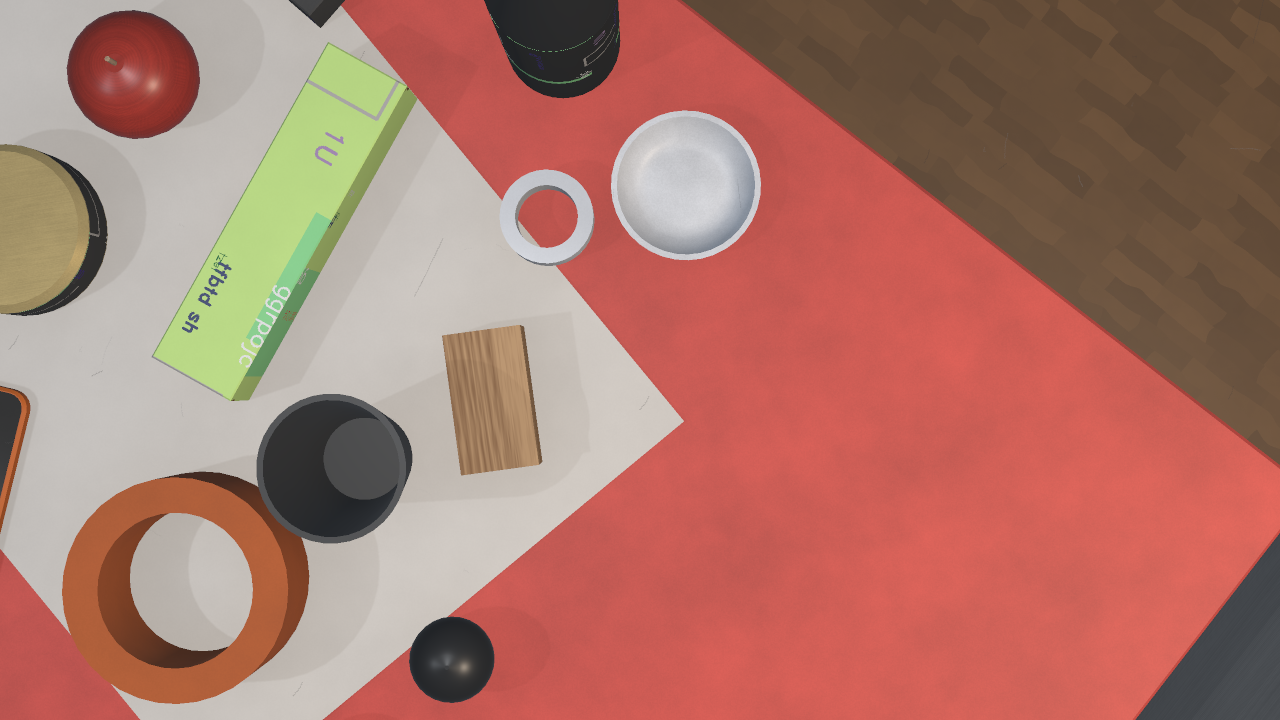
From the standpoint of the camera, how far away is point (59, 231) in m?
0.768

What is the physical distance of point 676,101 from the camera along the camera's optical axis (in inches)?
31.69

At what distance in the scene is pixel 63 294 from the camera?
2.551 feet

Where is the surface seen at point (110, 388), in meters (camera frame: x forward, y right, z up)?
(0.802, -0.275, -0.015)

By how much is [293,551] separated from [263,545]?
0.026 meters

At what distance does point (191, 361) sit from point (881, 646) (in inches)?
14.96

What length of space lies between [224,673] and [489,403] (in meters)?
0.184

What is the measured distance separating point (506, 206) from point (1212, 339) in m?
1.052

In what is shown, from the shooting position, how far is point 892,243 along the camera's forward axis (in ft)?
2.638

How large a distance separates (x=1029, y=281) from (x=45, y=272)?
50.1 cm

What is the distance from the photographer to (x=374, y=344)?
0.802 m

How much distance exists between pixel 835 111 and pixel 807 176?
823mm

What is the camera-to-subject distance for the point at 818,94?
1603mm

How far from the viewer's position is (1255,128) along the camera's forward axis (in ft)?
5.257

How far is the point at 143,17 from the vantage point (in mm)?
758

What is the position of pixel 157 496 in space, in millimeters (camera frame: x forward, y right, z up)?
(753, -236, -67)

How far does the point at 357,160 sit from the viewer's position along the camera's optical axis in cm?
76.5

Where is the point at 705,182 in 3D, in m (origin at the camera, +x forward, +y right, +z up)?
(0.800, 0.034, 0.092)
